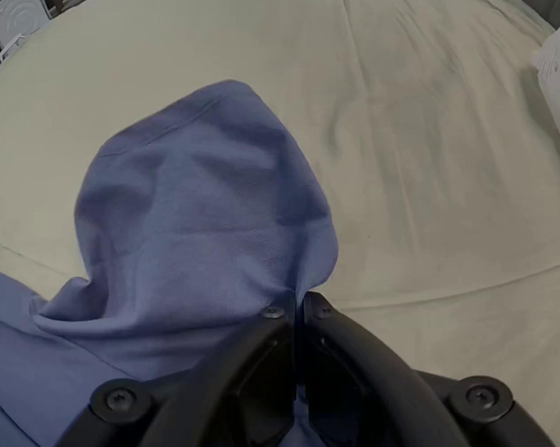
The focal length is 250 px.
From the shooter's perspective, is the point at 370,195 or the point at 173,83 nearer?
the point at 370,195

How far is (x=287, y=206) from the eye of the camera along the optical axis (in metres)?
0.131

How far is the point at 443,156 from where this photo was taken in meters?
0.135

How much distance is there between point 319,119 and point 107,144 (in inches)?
6.04

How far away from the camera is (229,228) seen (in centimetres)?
13.2

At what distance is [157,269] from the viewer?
0.408ft

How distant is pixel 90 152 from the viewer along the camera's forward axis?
16.0 centimetres

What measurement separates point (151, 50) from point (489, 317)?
0.360 metres

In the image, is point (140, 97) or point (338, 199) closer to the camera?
point (338, 199)

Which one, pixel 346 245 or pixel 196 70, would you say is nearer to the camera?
pixel 346 245

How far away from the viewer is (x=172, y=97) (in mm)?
171

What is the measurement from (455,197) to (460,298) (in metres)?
0.059

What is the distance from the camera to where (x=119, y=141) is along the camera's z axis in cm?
15.2

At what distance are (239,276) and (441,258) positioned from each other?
0.341 feet

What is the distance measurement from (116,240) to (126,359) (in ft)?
0.228

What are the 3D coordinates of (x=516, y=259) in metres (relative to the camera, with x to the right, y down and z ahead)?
(0.140, 0.029, 0.107)

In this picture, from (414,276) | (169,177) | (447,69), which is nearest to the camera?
(414,276)

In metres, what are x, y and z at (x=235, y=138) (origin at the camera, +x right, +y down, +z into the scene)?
(-0.027, -0.050, 0.143)

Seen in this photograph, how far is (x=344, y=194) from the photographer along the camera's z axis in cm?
13.2

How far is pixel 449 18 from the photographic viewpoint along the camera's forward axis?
0.665 feet

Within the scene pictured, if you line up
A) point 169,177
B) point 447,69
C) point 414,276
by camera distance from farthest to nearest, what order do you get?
point 447,69, point 169,177, point 414,276

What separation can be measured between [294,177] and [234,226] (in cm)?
4.0

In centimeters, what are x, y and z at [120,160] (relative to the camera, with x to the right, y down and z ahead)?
(-10.8, -3.8, 14.6)
